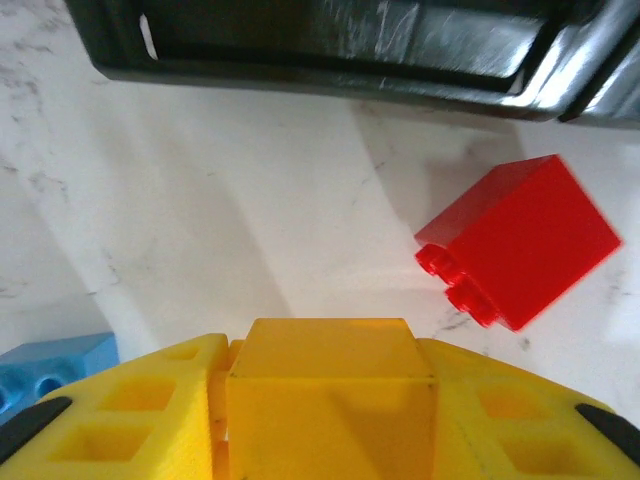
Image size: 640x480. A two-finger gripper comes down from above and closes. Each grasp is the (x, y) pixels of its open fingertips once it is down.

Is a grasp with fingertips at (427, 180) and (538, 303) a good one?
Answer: Yes

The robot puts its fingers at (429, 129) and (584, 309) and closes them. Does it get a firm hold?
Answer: Yes

